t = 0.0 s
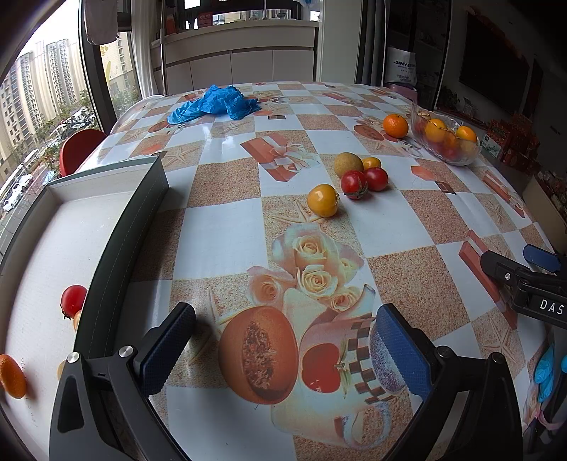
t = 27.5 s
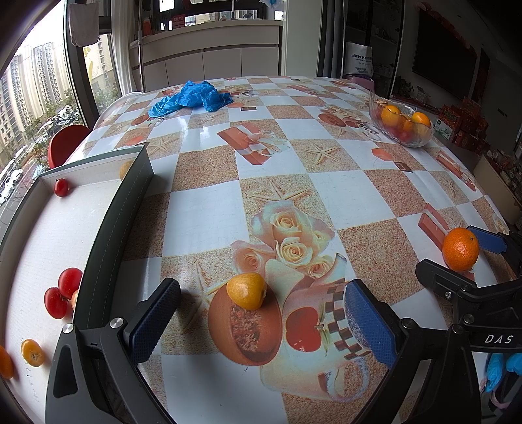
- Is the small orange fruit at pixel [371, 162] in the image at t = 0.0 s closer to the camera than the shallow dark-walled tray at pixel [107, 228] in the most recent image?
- No
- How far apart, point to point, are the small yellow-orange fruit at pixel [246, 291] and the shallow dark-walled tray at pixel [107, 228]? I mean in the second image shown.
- 10.0cm
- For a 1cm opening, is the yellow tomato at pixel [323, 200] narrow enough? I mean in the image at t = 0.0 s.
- No
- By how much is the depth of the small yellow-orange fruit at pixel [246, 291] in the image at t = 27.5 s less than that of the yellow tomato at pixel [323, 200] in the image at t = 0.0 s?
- 4.8cm
